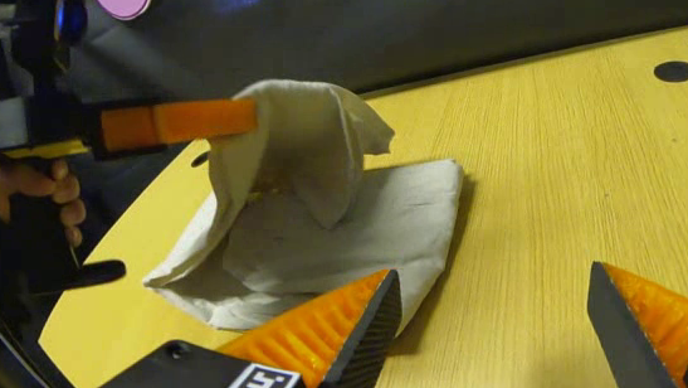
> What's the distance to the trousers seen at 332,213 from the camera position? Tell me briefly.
Somewhere near 399 mm.
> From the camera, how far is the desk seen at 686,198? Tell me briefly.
241 mm, roughly.
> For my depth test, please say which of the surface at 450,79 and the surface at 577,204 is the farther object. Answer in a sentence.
The surface at 450,79 sits farther back.
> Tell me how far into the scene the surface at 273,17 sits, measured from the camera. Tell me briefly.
Around 618 mm.
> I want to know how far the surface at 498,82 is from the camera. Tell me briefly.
535 mm.
